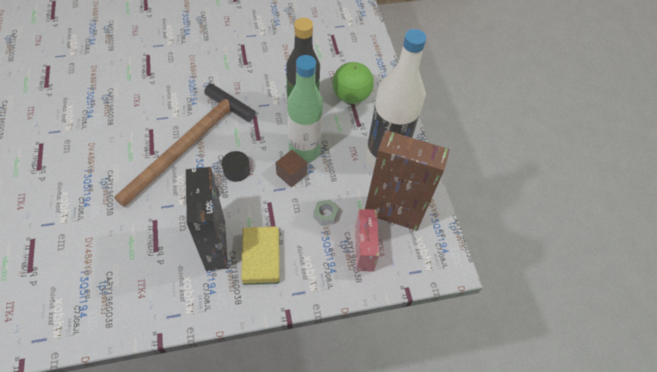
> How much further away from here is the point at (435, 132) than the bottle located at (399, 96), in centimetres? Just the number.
128.8
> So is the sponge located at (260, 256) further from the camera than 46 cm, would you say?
yes
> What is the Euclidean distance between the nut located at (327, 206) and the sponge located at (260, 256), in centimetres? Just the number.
15.0
